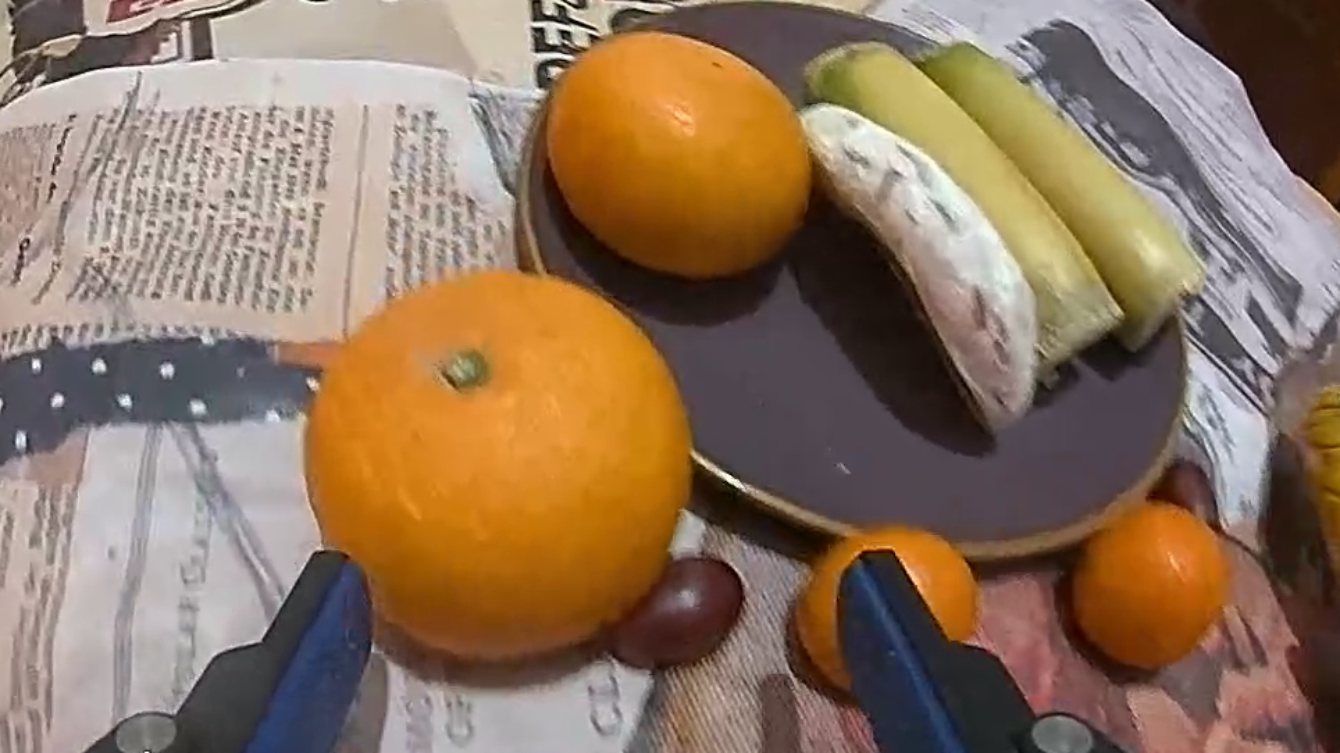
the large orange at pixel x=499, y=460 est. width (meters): 0.061
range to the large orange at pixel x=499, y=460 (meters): 0.121
